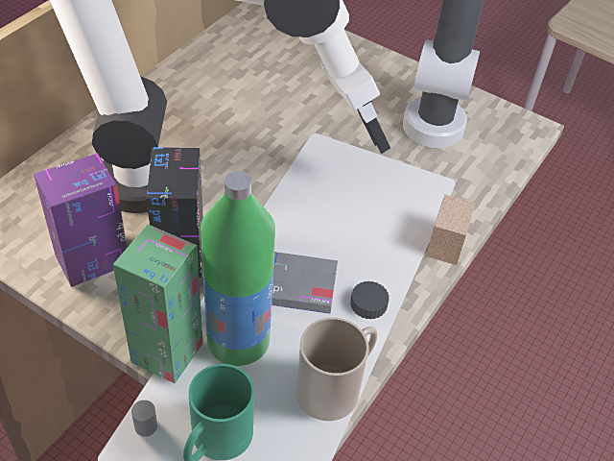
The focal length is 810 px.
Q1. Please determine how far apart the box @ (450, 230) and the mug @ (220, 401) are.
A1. Approx. 41.8 centimetres

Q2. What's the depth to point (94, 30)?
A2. Approx. 105.3 centimetres

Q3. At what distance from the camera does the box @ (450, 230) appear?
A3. Approx. 119.4 centimetres

